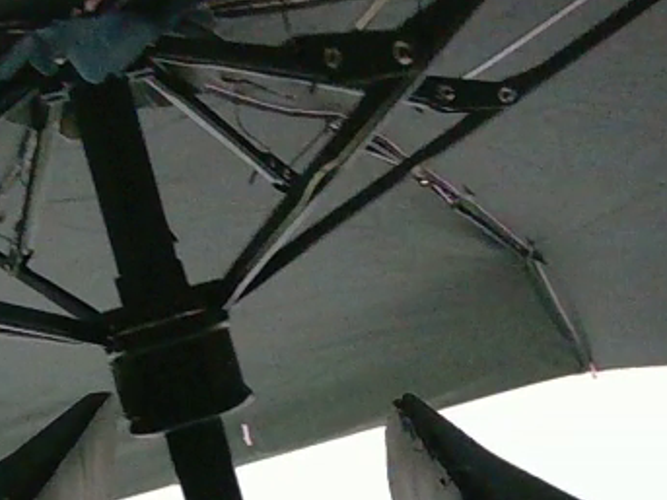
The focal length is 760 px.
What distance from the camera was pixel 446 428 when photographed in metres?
0.122

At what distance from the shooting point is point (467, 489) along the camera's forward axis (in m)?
0.096

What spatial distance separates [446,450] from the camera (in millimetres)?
110

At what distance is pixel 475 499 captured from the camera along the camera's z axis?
9.3 centimetres

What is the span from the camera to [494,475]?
0.101 metres
